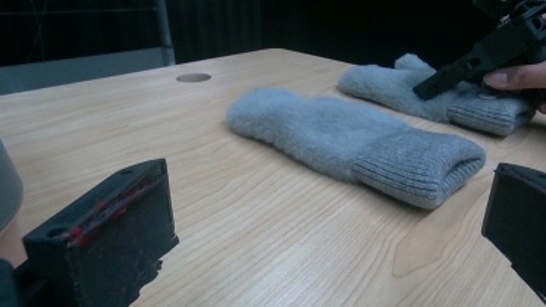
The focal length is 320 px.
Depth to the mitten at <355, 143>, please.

The mitten at <355, 143> is at a depth of 24.1 cm.

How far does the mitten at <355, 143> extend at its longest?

In real life, the mitten at <355, 143> is about 21.1 cm long.

